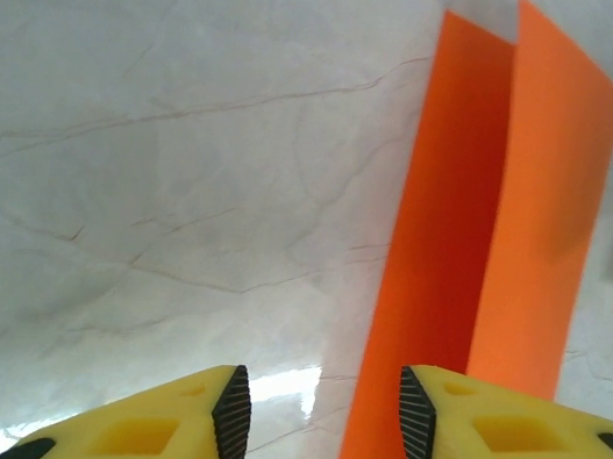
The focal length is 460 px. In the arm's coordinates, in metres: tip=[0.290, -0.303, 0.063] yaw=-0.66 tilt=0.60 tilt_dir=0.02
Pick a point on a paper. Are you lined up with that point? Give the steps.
Paper: pixel (478, 227)
Spot straight below the gripper: (251, 327)
Gap right in the picture ≈ 0.085 m
Gap up in the picture ≈ 0.024 m
Picture right, in the arm's axes = (cos(yaw), sin(yaw)) = (cos(-0.66), sin(-0.66)) = (0.790, -0.613)
Picture up, in the arm's axes = (-sin(yaw), cos(yaw)) = (0.613, 0.790)
Move = gap right · picture right + gap up · picture up = 0.085 · (0.790, -0.613) + 0.024 · (0.613, 0.790) = (0.082, -0.033) m
Target = tip + move = (0.290, -0.303) + (0.082, -0.033) = (0.372, -0.336) m
Distance to move = √(0.082² + (-0.033)²) = 0.088 m
Lined up (within 0.02 m)? 0.088 ≥ 0.02, so no
